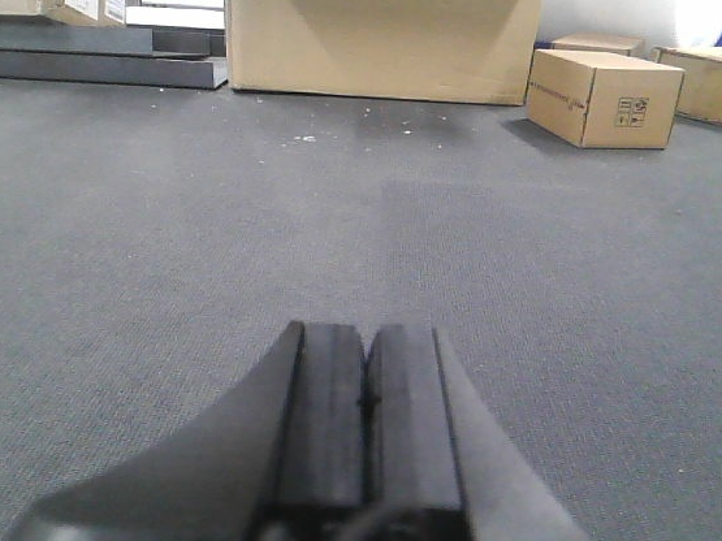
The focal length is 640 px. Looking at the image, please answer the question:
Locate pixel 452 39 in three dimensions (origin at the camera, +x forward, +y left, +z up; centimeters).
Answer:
(90.5, -13.1, 33.3)

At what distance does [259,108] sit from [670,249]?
0.546 m

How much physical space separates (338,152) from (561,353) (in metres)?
0.393

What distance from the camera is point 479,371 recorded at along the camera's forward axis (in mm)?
350

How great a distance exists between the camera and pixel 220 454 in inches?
3.07

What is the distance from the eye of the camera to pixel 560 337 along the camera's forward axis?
1.262 feet

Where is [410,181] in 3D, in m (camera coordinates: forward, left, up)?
(0.622, -0.049, 0.088)

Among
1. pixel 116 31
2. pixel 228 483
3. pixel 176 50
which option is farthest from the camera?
pixel 176 50

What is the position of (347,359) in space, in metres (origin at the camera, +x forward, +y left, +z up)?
(0.108, 0.002, -0.015)

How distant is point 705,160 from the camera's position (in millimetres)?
737

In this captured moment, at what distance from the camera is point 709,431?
0.318m

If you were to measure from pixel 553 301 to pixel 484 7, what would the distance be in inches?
24.09

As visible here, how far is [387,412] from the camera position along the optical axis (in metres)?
0.092

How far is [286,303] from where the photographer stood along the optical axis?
40.0 cm

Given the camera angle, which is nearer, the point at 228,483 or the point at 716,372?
the point at 228,483

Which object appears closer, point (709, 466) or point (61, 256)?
point (709, 466)

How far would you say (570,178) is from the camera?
0.658 metres

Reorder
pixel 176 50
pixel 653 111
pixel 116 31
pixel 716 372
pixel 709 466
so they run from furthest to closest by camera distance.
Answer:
pixel 176 50
pixel 116 31
pixel 653 111
pixel 716 372
pixel 709 466

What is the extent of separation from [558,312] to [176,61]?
71.9 centimetres

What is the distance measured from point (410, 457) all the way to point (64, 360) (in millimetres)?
299

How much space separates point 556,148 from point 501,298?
15.30 inches

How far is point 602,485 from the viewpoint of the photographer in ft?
0.923
